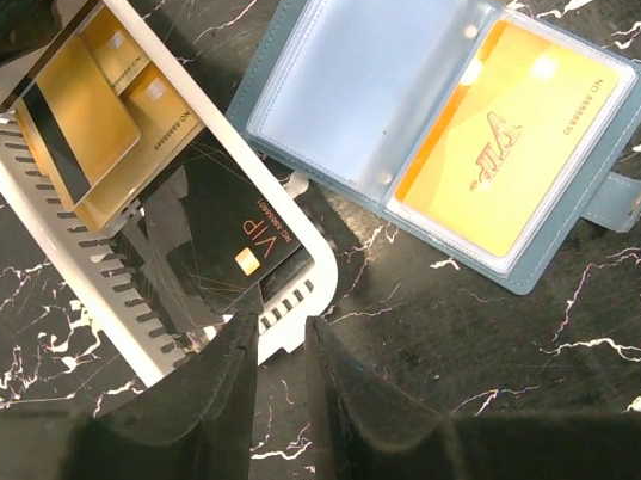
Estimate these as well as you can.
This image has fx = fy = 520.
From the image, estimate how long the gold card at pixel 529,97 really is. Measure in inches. Approximately 3.4 inches.
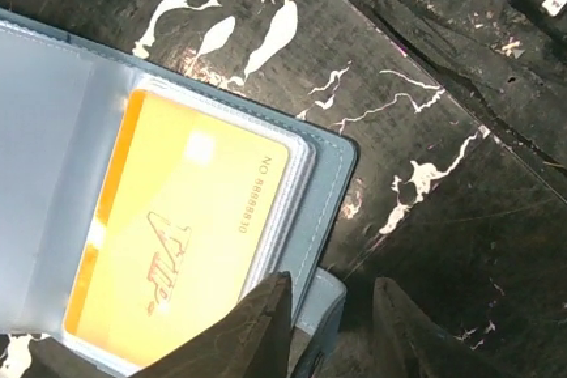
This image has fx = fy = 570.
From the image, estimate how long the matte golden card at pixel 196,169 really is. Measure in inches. Approximately 3.3 inches.
